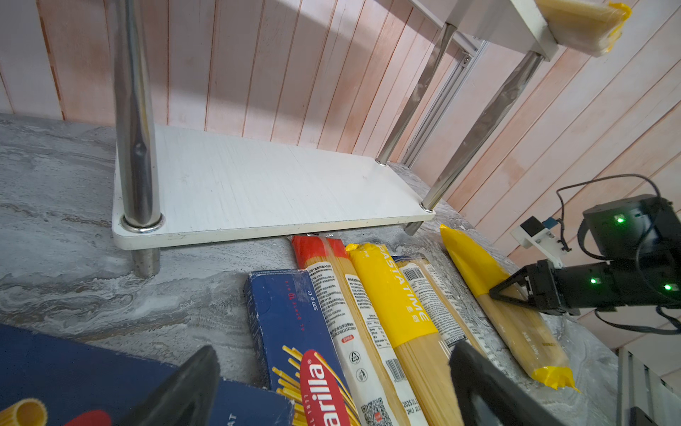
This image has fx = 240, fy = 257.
- approach-axis distance from the gripper tips to the spaghetti box at 294,345: 8.3 cm
- the spaghetti box at 294,345 horizontal side vs hand: left
